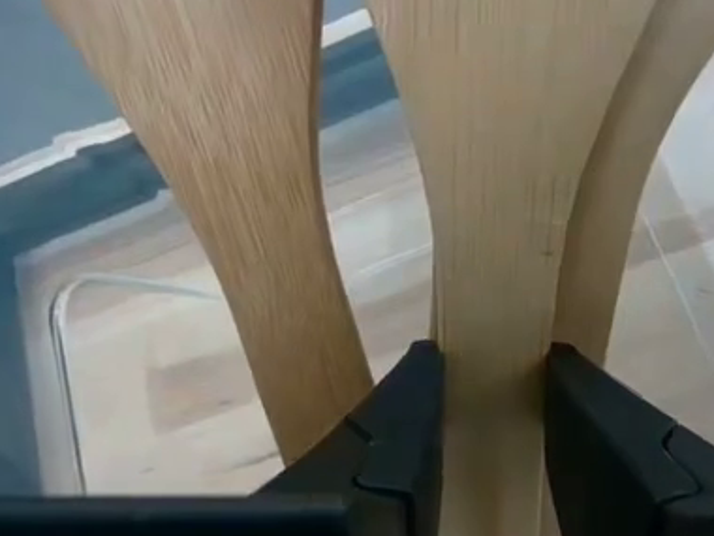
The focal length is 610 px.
From the look of it, the pale wooden spatula at <510, 158> is four inches from the camera.
Point <258, 480> sits nine inches from the camera.
The distance separating point <179, 170> and the pale wooden spatula at <510, 158> is roughly two inches.
The direct distance between point <258, 480> and point <568, 469> works out to six inches.
The picture puts point <666, 365> at a depth of seven inches.
Point <179, 170> is at a depth of four inches.
The estimated depth of point <568, 469> from the camera is three inches.
